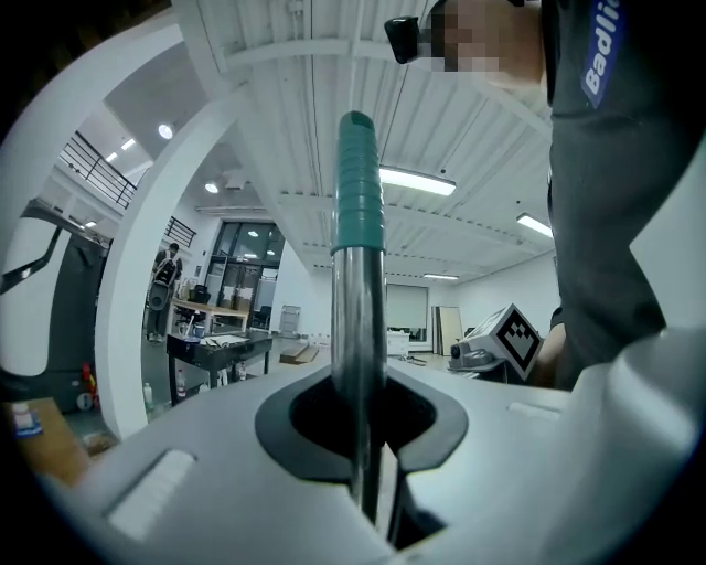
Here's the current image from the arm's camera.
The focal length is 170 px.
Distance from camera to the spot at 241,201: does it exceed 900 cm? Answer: No.
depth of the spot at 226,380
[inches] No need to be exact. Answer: Its depth is about 44 in.
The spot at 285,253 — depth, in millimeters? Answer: Around 6125 mm.
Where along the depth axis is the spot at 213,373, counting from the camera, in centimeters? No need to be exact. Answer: 79 cm or so.
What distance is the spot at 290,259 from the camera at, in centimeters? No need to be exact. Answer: It's roughly 610 cm from the lens.
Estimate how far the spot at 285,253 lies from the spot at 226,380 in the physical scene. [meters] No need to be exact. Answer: ~5.56 m
